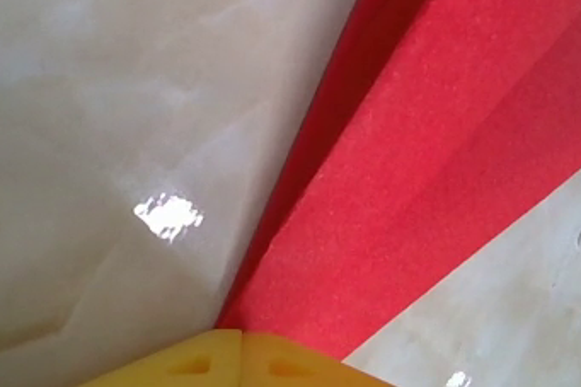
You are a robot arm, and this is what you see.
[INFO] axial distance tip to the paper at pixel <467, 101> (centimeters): 3.5
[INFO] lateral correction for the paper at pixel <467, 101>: right
